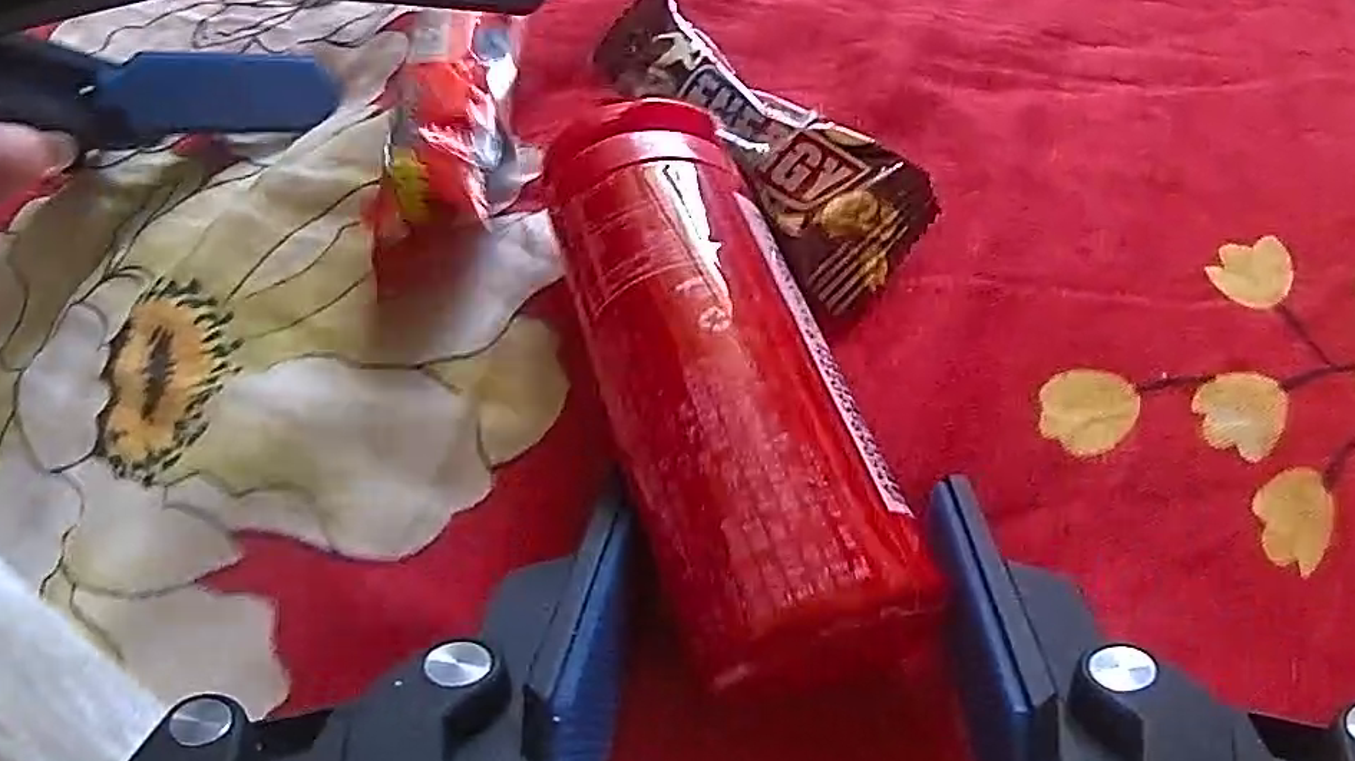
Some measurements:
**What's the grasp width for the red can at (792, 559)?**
around 2.9 centimetres

